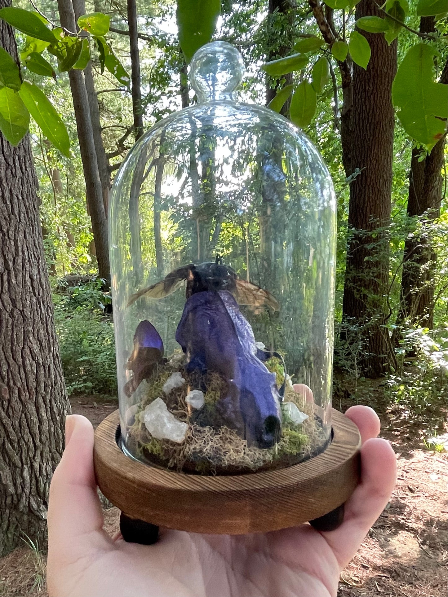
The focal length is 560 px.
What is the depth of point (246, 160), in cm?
27.8
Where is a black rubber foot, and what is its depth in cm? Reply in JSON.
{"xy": [138, 531], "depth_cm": 23.3}
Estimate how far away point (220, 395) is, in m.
0.235
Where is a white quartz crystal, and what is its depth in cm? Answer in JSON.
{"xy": [163, 423], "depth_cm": 23.3}
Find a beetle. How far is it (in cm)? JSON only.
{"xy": [209, 283], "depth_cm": 25.3}
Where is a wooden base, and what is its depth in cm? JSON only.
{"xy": [230, 491], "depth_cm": 20.2}
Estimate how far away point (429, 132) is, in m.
0.193
